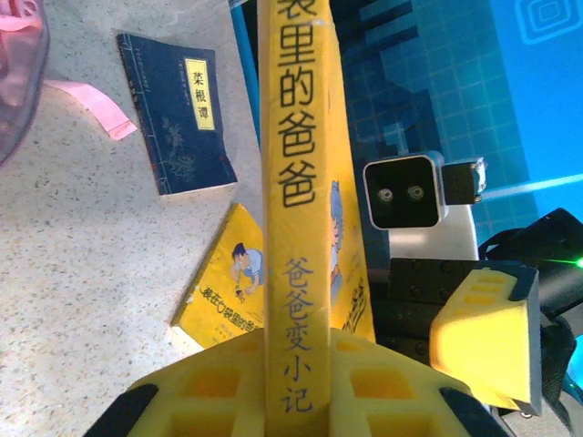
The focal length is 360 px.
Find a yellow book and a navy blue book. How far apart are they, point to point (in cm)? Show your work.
Yellow book: at (221, 307), depth: about 43.7 cm
Navy blue book: at (170, 77), depth: about 43.6 cm
Gap across the image: about 29.0 cm
Depth gap = 43.7 - 43.6 = 0.1 cm
Straight-line distance = sqrt(gap across the image^2 + depth gap^2) = sqrt(29.0^2 + 0.1^2) = 29.0 cm
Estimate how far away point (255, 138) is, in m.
0.634
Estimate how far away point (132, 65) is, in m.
0.391
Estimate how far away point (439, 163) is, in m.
0.193
